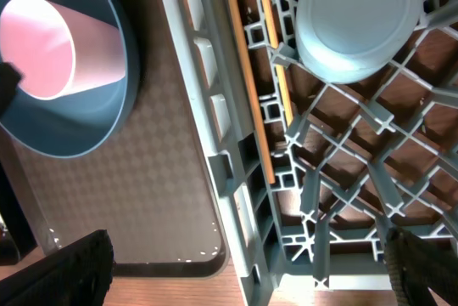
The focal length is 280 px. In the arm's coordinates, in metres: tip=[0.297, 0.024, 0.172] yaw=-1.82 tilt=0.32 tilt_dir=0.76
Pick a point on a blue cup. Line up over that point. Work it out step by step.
Blue cup: at (360, 34)
Going straight down, the gripper lands at: (292, 145)
Gap right in the picture ≈ 0.038 m
Gap up in the picture ≈ 0.079 m
Picture right, in the arm's axes = (cos(yaw), sin(yaw)) = (cos(-1.82), sin(-1.82)) = (-0.247, -0.969)
Picture up, in the arm's axes = (-sin(yaw), cos(yaw)) = (0.969, -0.247)
Move = gap right × picture right + gap up × picture up = 0.038 × (-0.247, -0.969) + 0.079 × (0.969, -0.247) = (0.067, -0.056) m
New position = tip + move = (0.297, 0.024) + (0.067, -0.056) = (0.364, -0.032) m
Length of the move = √(0.067² + (-0.056)²) = 0.087 m
Lined up before moving (within 0.02 m)? 0.087 ≥ 0.02, so no
